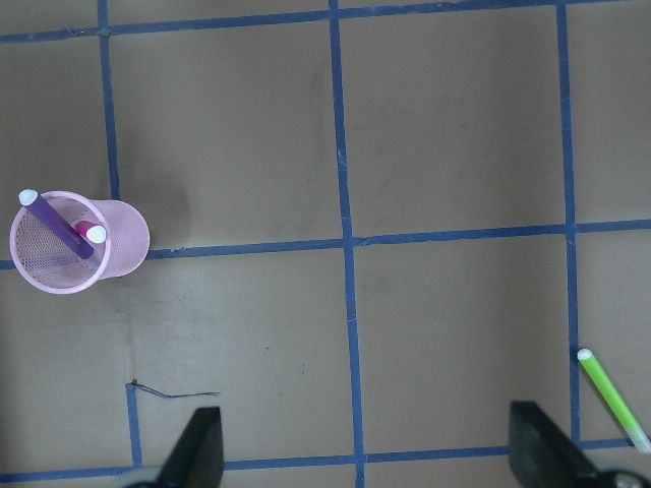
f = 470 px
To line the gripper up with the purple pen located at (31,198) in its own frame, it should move 24.2 cm left and 7.0 cm up.
